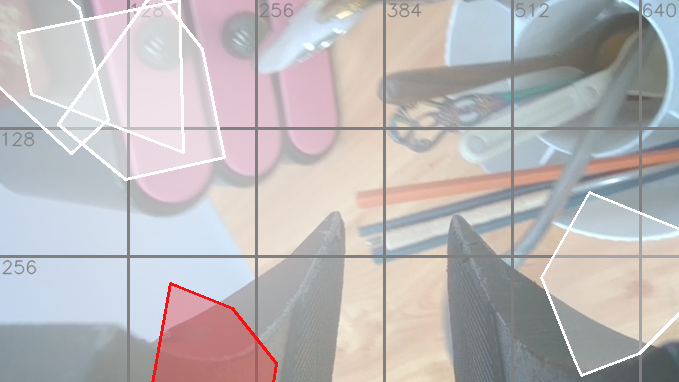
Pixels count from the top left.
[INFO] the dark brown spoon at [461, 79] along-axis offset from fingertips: 73 mm
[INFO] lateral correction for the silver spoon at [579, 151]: 72 mm to the right
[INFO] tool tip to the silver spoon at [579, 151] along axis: 61 mm
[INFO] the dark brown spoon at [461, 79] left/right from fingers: 23 mm to the right
